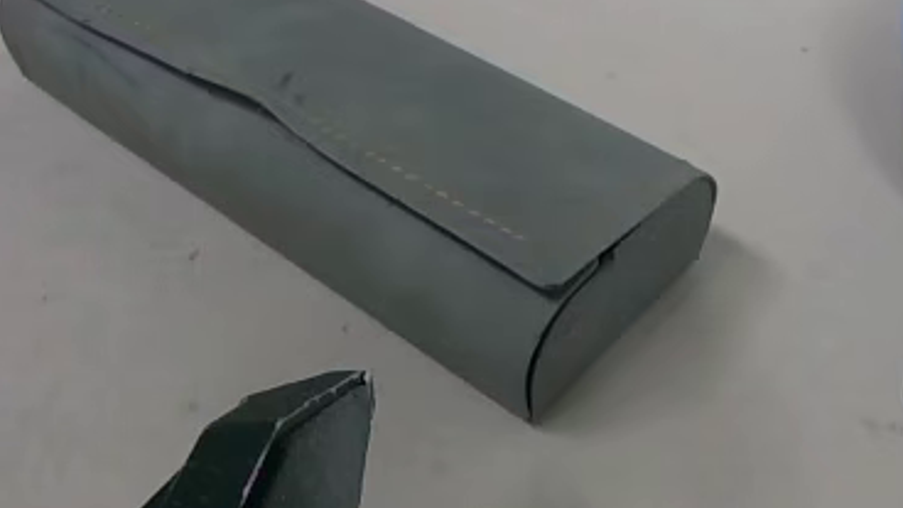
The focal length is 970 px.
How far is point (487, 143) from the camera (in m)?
0.171
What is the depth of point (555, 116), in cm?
17.8
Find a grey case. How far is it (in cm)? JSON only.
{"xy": [489, 219], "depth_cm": 15.7}
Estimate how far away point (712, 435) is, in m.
0.168
